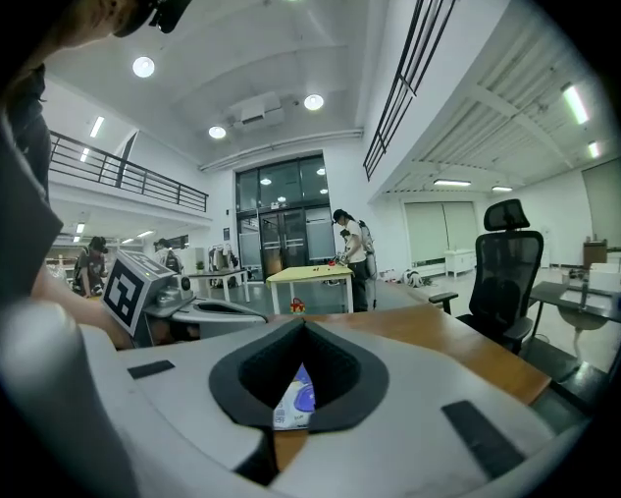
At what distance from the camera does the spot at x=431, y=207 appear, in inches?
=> 157.3
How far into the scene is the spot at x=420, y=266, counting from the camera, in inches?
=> 157.5
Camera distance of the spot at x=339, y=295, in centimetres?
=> 329.3
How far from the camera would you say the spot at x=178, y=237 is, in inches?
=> 194.7
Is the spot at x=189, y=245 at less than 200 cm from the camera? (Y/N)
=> N
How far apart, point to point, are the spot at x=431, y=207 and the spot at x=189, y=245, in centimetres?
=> 887.8
